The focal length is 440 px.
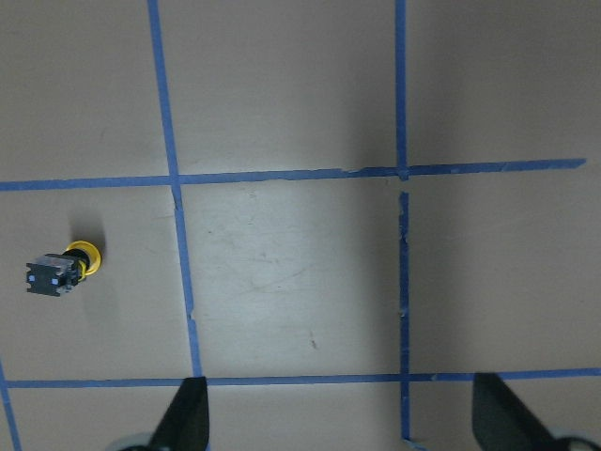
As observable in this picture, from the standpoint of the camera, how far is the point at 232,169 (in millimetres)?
457

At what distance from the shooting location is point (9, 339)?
20.24 inches

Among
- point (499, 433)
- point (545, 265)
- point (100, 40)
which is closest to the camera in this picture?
point (499, 433)

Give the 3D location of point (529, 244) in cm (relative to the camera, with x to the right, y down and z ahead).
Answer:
(23.6, 2.1, 46.8)

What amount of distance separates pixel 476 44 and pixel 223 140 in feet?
0.86

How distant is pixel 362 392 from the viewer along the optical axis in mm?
516

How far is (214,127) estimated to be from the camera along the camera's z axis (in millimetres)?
447

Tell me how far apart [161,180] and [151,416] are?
0.955 feet

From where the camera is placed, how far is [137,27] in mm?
424

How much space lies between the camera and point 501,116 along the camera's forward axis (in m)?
0.44

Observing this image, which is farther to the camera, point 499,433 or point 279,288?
point 279,288

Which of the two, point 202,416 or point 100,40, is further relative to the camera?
point 100,40

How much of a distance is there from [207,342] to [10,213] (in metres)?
0.26

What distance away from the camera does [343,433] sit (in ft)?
1.75

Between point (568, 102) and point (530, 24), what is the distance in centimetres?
8.5

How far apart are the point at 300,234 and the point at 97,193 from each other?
0.22 meters

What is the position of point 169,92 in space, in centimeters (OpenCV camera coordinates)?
(-13.9, -13.2, 43.9)

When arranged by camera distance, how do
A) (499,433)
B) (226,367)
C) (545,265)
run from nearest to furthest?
(499,433) < (545,265) < (226,367)

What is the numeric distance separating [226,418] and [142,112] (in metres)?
0.37

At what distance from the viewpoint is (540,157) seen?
1.459 feet

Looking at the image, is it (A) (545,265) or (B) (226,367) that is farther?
(B) (226,367)

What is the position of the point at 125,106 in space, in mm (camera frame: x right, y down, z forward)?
(-185, -120, 444)

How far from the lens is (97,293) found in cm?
49.7
